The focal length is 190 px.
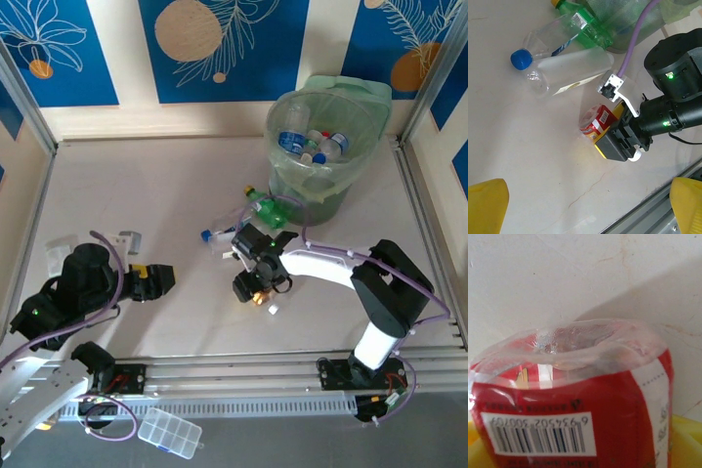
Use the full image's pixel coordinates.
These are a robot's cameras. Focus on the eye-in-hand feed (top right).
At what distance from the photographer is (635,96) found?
0.955ft

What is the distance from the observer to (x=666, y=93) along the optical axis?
0.234 meters

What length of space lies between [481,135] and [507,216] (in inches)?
4.65

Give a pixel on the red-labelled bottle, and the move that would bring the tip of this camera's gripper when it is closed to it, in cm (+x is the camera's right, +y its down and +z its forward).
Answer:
(593,125), offset (1.3, -1.9, 23.8)

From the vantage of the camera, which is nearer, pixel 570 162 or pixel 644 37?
pixel 570 162

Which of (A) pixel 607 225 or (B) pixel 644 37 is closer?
(A) pixel 607 225

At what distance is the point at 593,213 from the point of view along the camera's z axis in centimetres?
32.7

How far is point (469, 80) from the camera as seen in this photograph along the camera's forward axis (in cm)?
28.8

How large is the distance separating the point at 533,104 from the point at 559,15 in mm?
238

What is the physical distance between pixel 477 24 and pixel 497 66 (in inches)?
3.26

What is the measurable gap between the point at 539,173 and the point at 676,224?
342mm

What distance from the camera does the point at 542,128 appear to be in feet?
1.074

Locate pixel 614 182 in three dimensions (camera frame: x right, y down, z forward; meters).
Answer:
(0.058, 0.128, 0.373)

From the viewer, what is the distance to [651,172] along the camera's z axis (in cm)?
43.8

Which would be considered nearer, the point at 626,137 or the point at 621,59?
the point at 626,137

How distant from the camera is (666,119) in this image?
26.1 cm

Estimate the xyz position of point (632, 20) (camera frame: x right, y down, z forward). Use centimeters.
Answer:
(10.6, -21.2, 41.9)

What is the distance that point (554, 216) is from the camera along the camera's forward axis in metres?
0.291
